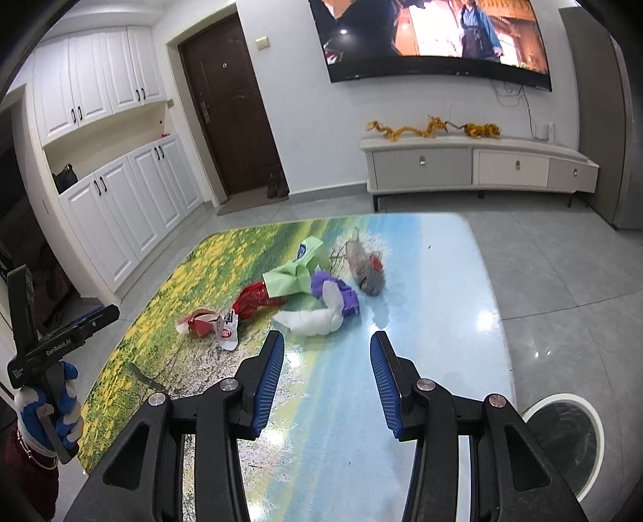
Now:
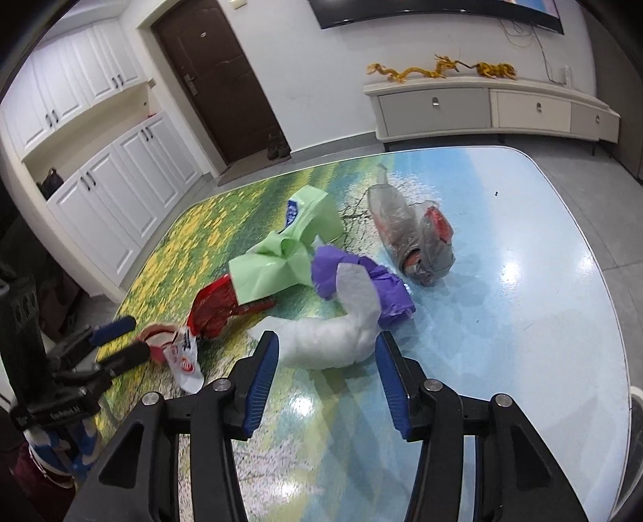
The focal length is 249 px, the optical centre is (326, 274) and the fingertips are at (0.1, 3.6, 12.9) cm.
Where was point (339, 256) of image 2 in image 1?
[326, 275]
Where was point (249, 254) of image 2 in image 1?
[273, 272]
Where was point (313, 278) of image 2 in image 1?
[311, 286]
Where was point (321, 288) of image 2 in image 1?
[314, 291]
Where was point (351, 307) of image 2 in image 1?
[329, 303]
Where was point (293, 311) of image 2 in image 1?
[297, 306]
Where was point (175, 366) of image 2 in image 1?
[217, 334]
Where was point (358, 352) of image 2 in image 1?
[332, 326]
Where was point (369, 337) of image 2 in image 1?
[337, 318]
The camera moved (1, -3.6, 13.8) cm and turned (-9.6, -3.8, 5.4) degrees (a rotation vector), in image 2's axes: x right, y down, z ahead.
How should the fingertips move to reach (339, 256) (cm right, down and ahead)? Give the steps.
In image 1: (326, 275)
Lens distortion: small
Corrected for the turn = (326, 275) rotated by (9.6, 3.8, -5.4) degrees = (341, 232)
Parallax in y = 232 − 256 = -24 px
Pixels from centre = 232 − 274 = -42 px
Depth = (focal length × move down − pixels from centre × move ahead) ÷ parallax = (249 × (-3.6) − (-42) × 13.8) ÷ (-24) = (-896.4 − (-579.6)) ÷ (-24) = -316.8 ÷ (-24) = 13.2 cm
Right of the camera = (x − centre x) × depth ÷ focal length = (339 − 326) × 13.2 ÷ 249 = 0.7 cm
Down from the camera = (y − centre y) × depth ÷ focal length = (256 − 274) × 13.2 ÷ 249 = -1.0 cm
From the fingertips = (right, down, depth) − fingertips = (0.7, -1.0, 13.2) − (0.1, 3.6, 12.9) = (0.6, -4.6, 0.3) cm
Between the fingers? no
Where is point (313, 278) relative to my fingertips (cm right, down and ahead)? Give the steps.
In image 1: (311, 286)
Lens distortion: small
Corrected for the turn = (311, 286) rotated by (9.6, 3.8, -5.4) degrees = (327, 245)
Parallax in y = 245 − 278 = -33 px
Pixels from centre = 245 − 274 = -29 px
Depth = (focal length × move down − pixels from centre × move ahead) ÷ parallax = (249 × (-3.6) − (-29) × 13.8) ÷ (-33) = (-896.4 − (-400.2)) ÷ (-33) = -496.2 ÷ (-33) = 15.0 cm
Right of the camera = (x − centre x) × depth ÷ focal length = (313 − 326) × 15.0 ÷ 249 = -0.8 cm
Down from the camera = (y − centre y) × depth ÷ focal length = (278 − 274) × 15.0 ÷ 249 = 0.2 cm
From the fingertips = (right, down, depth) − fingertips = (-0.8, 0.2, 15.0) − (0.1, 3.6, 12.9) = (-0.9, -3.4, 2.1) cm
Between the fingers? no
